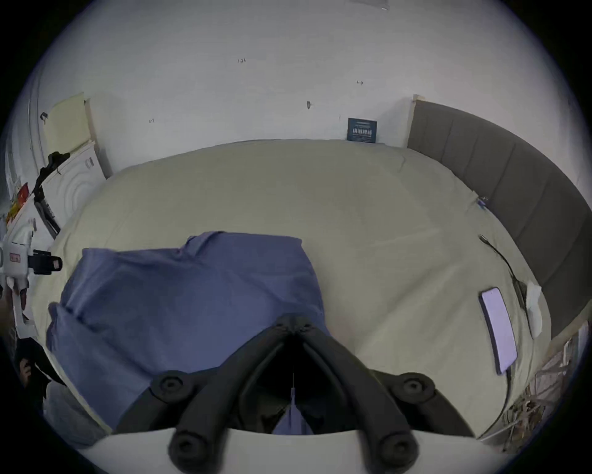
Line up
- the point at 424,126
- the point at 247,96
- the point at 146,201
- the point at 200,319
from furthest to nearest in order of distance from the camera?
the point at 247,96
the point at 424,126
the point at 146,201
the point at 200,319

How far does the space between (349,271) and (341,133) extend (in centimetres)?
89.5

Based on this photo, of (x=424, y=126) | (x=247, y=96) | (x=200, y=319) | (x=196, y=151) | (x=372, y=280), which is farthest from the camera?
(x=196, y=151)

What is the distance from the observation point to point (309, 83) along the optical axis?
2.176ft

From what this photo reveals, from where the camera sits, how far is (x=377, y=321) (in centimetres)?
18.6

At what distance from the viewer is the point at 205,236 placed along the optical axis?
0.24 meters

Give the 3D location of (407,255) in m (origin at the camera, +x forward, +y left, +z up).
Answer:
(0.252, -0.184, -0.031)

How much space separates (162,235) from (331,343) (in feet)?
1.22

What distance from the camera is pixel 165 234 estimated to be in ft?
0.97

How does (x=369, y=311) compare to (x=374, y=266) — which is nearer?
(x=369, y=311)

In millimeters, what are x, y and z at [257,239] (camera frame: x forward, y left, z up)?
(235, 52, -3)

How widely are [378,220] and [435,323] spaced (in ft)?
0.69

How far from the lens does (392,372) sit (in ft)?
0.46

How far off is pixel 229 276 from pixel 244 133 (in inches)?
35.84

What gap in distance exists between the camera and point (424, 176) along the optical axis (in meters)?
0.46

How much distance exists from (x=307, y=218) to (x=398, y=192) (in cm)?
26.0

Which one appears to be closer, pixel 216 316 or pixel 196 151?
pixel 216 316

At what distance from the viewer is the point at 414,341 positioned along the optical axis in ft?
0.53

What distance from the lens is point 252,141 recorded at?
0.81 meters

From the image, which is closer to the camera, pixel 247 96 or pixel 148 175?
pixel 148 175

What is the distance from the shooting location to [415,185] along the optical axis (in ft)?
1.36

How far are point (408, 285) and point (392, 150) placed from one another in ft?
2.38

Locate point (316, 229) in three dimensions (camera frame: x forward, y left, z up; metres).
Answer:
(0.299, -0.034, 0.014)
